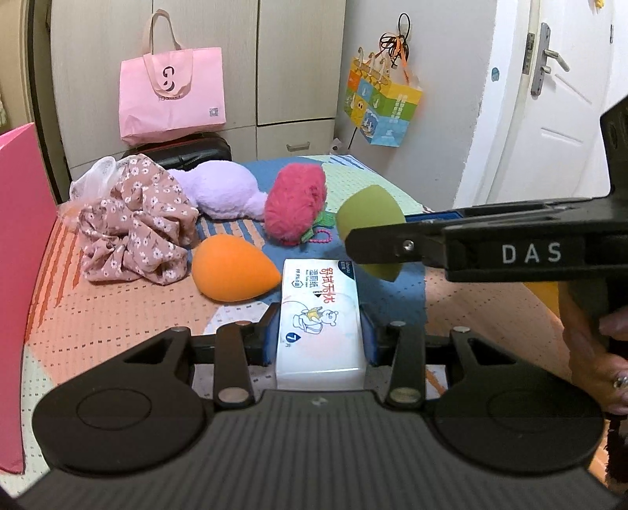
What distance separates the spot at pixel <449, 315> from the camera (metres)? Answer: approx. 0.178 metres
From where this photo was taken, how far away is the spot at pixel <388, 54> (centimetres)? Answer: approx. 72.4 centimetres
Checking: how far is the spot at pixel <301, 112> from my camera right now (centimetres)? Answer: approx. 105.7 centimetres
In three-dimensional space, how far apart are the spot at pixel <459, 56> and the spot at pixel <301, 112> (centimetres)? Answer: approx. 65.2 centimetres
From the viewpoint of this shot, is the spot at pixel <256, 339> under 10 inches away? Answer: yes
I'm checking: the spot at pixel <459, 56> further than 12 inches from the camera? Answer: yes
